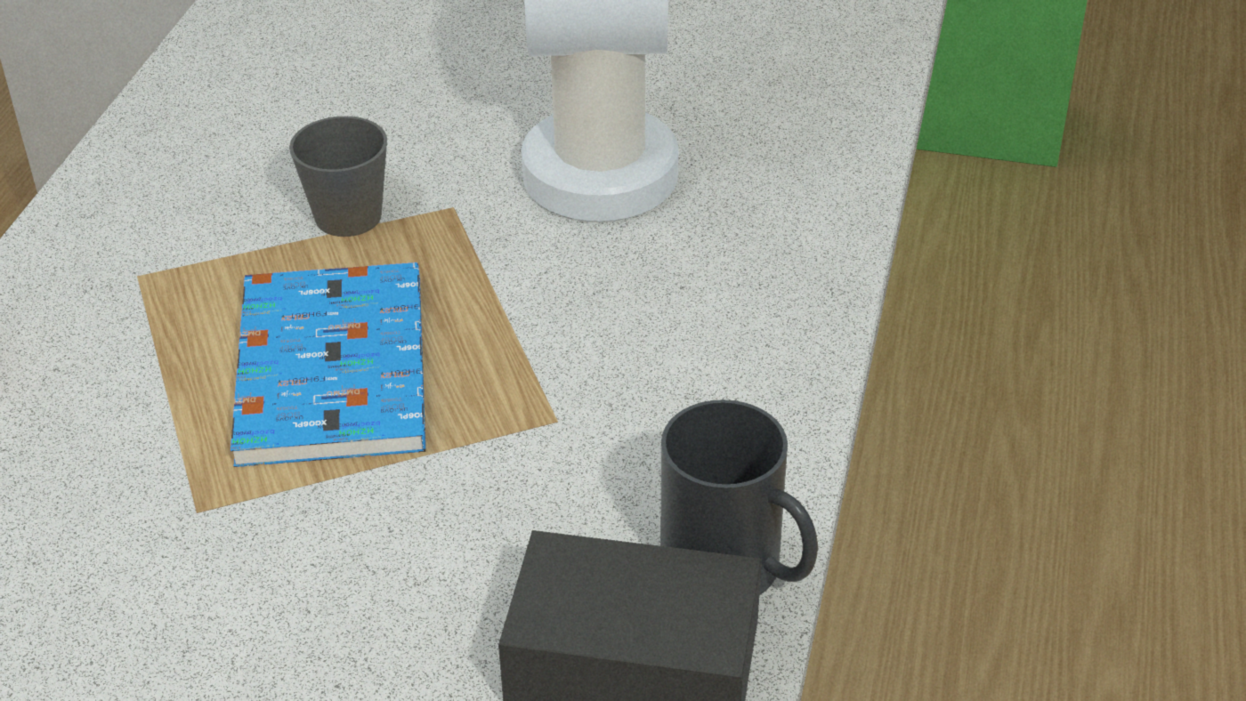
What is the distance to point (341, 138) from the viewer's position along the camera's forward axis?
152.5 centimetres

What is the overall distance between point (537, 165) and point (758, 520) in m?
0.483

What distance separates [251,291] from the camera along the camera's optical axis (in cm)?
143.5

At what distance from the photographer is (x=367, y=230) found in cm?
152.0

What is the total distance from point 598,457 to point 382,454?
0.158 metres

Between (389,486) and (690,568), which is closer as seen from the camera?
(690,568)

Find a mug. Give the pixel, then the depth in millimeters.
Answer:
[731, 510], 1146 millimeters

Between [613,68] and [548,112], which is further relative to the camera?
[548,112]

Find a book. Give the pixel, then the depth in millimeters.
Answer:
(329, 366), 1367 millimeters

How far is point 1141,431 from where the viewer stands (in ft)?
8.803

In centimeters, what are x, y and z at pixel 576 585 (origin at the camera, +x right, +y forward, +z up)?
(-3.0, 114.1, -14.9)

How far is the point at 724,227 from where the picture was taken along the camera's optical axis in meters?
1.522

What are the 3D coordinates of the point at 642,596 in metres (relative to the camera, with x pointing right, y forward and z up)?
(0.012, 1.133, -0.155)

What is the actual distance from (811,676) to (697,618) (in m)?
1.267

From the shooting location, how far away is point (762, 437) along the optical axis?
1197 mm

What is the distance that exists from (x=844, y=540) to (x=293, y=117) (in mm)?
1168

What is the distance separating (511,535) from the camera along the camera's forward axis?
4.126ft

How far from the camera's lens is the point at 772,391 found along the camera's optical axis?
136.6 cm

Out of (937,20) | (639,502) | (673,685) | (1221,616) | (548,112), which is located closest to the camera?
(673,685)
